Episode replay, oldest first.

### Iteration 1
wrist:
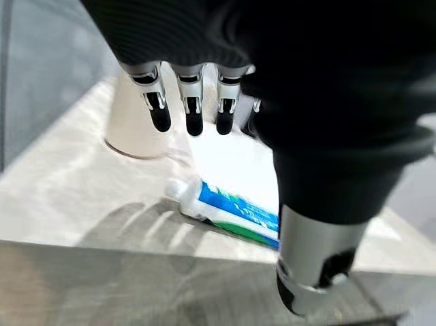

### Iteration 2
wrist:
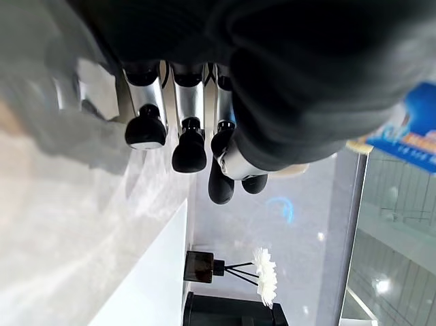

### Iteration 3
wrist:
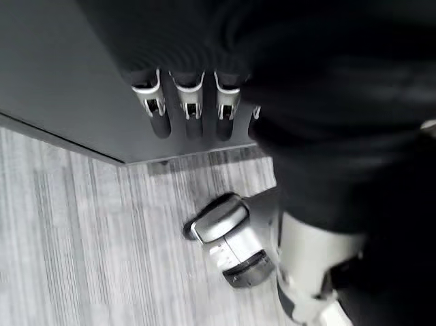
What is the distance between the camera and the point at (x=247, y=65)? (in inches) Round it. 3 inches
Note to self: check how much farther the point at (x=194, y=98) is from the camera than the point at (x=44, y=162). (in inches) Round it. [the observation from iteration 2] 3 inches
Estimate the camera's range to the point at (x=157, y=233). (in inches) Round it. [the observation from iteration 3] 24 inches
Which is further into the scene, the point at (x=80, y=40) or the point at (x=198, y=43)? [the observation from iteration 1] The point at (x=80, y=40)
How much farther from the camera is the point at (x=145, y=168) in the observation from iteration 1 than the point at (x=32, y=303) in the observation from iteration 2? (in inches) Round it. 8 inches
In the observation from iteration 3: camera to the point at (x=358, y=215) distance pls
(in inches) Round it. 3 inches
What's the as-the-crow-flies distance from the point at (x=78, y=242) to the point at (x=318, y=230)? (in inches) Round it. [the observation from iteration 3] 27 inches
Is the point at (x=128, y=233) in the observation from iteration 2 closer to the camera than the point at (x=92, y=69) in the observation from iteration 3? No
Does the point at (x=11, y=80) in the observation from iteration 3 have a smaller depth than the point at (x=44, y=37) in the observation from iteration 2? No
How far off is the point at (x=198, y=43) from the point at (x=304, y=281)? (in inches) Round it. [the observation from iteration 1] 4 inches
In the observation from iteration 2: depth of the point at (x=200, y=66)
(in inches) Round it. 5 inches
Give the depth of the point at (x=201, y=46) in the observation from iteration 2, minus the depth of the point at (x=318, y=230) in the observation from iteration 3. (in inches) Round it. -1 inch
